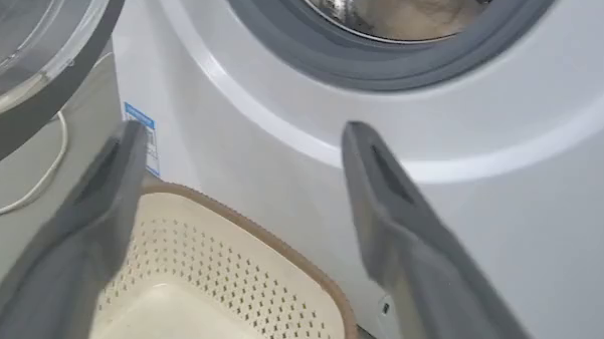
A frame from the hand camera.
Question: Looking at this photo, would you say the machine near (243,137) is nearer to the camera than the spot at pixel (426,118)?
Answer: no

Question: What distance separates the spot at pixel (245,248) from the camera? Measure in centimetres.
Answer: roughly 56 cm

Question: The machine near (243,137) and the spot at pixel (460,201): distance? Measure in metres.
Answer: roughly 0.24 m

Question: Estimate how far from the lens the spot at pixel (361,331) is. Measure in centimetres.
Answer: roughly 64 cm

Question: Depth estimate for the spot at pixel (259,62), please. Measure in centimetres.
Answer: roughly 51 cm

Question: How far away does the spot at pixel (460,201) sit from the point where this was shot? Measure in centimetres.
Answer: roughly 43 cm

